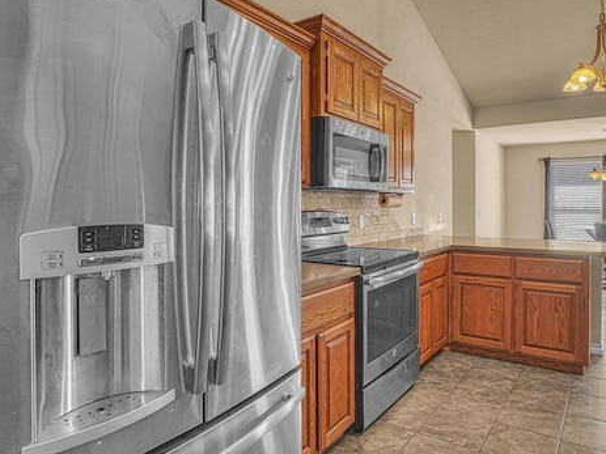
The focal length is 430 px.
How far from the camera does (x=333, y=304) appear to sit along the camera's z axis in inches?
81.4

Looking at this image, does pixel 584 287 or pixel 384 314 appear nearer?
pixel 384 314

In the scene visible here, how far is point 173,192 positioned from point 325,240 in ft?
6.14

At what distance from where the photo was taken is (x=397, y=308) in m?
2.63

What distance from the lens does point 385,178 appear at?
10.3ft

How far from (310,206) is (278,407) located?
169cm

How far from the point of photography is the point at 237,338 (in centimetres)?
126

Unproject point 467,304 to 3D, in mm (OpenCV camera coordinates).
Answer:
(1389, 646, 3512)

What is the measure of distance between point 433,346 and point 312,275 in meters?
1.82

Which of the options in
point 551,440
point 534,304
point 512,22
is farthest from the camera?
point 512,22

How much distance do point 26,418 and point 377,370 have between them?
6.18 feet

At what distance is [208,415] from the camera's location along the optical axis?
118 centimetres

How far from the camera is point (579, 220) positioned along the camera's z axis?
7.87 metres

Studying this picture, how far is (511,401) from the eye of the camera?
2.71 metres

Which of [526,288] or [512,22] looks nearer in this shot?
[526,288]

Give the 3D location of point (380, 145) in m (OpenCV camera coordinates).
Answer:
(0.57, -0.59, 3.06)

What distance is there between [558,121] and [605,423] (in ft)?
15.7

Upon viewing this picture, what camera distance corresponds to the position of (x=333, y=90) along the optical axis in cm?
262

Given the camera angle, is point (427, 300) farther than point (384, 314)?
Yes

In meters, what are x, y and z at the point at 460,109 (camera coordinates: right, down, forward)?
(2.25, -1.68, 5.87)

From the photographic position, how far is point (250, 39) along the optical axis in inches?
49.8

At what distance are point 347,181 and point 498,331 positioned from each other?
6.04 feet

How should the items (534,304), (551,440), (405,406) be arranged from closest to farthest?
(551,440) < (405,406) < (534,304)
